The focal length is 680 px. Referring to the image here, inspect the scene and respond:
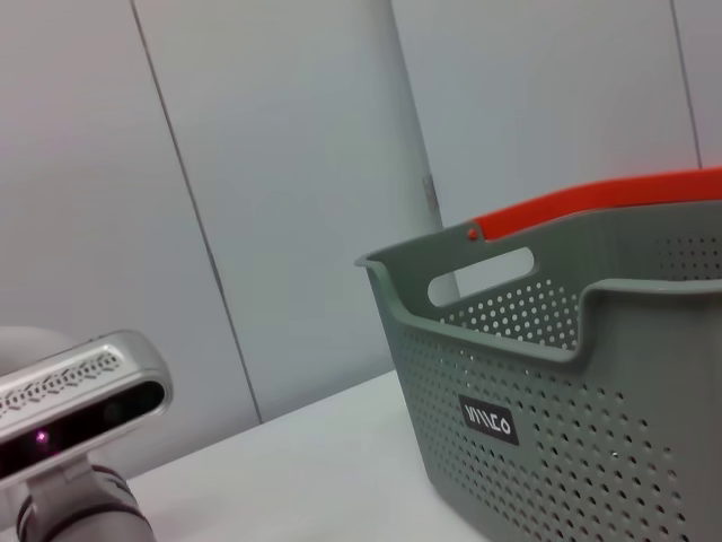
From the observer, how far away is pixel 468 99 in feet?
2.59

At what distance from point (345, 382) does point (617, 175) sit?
45.4cm

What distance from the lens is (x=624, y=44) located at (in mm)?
578

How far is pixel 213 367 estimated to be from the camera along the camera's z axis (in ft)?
2.79

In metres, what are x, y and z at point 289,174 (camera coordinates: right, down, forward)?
(-0.099, -0.124, 0.858)

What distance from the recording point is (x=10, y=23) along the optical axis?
72.2cm

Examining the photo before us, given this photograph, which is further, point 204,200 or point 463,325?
point 204,200

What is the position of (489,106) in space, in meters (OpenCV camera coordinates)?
(0.135, -0.186, 0.763)

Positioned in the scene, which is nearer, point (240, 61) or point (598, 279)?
point (598, 279)

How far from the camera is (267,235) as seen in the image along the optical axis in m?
0.86

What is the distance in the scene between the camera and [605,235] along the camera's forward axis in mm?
615

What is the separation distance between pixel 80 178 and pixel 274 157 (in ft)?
0.73

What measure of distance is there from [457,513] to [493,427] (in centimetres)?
14.3

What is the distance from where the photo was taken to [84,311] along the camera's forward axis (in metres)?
0.78

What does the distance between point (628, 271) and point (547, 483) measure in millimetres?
300

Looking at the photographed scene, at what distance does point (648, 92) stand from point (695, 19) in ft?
0.23

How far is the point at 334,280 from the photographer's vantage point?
2.942 ft

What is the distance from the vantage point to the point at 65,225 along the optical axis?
0.77 metres

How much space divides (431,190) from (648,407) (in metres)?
0.66

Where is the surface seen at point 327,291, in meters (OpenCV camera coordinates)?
(-0.053, 0.024, 0.895)
